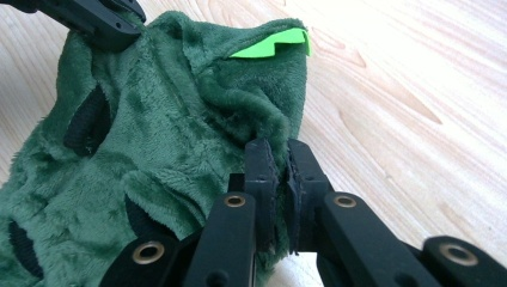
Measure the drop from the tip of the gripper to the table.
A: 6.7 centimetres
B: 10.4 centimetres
A

